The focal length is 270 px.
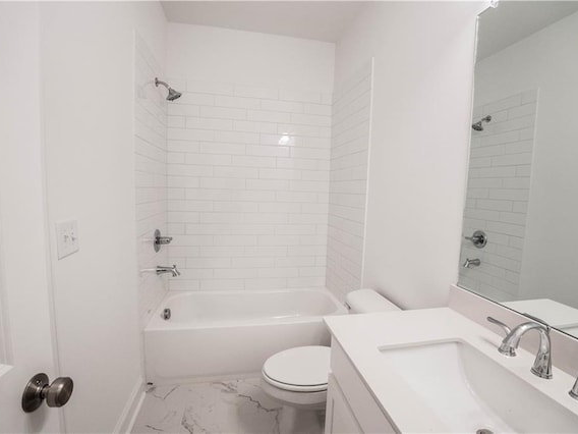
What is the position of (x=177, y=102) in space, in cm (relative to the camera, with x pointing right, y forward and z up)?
(-91, 228, 94)

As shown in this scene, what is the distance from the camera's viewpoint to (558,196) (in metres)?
0.80

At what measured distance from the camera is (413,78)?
1.41 m

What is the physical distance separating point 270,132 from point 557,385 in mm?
2266

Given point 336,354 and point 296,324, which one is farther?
point 296,324

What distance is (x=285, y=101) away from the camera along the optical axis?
2.42 m

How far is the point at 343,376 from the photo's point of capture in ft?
2.91

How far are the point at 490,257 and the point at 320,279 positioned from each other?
5.72 feet

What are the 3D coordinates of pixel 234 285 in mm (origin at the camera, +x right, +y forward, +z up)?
(-491, 2500, -623)

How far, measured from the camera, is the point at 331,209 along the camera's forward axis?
2.50 metres

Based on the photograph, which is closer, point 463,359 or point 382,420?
point 382,420

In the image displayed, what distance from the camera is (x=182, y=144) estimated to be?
231cm

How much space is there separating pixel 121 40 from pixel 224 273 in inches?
70.2

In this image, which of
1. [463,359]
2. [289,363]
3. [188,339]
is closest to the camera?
[463,359]

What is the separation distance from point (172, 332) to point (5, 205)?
163cm

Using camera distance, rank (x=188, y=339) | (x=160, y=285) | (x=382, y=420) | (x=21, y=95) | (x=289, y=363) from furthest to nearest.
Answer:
(x=160, y=285)
(x=188, y=339)
(x=289, y=363)
(x=382, y=420)
(x=21, y=95)

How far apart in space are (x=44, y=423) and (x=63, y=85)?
0.96m

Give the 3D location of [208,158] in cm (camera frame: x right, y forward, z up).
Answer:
(-69, 236, 50)

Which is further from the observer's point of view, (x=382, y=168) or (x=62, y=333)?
(x=382, y=168)

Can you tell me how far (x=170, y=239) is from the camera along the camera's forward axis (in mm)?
2039

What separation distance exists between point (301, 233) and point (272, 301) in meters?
0.67

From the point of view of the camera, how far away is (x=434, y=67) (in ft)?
4.18

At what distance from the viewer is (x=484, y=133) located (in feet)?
3.35
